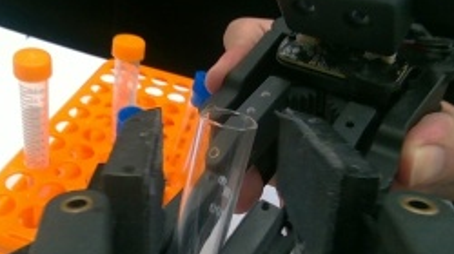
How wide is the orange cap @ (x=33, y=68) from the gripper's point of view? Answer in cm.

2.0

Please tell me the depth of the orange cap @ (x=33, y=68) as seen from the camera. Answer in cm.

21.5

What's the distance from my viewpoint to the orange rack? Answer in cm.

23.7

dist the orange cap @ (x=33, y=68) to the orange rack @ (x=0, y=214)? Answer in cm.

9.2

